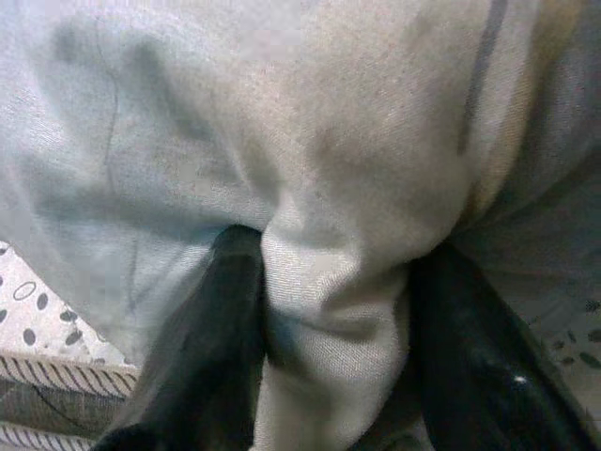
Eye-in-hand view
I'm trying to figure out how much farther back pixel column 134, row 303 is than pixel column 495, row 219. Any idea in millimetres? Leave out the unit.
22
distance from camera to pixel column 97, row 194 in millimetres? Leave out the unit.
82
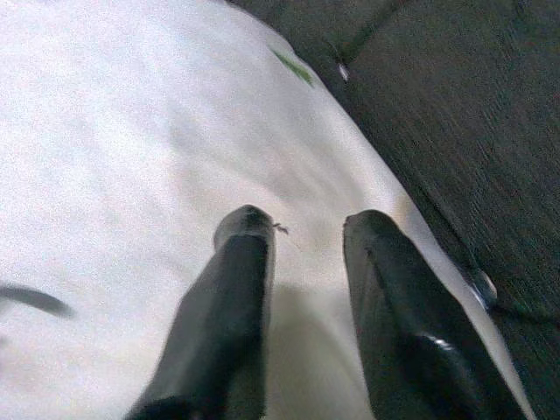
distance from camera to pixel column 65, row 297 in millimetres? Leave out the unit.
99
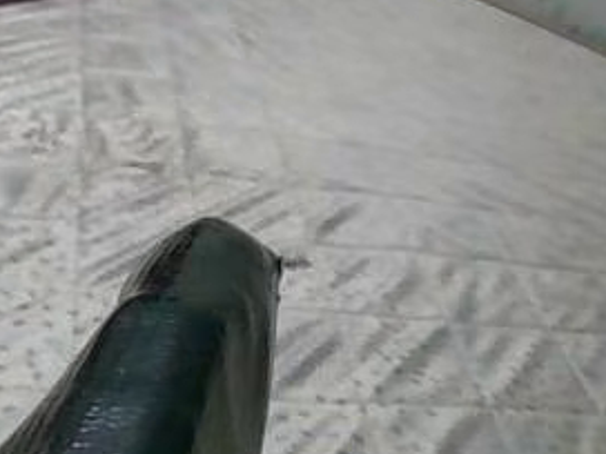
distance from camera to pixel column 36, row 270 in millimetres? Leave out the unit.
679
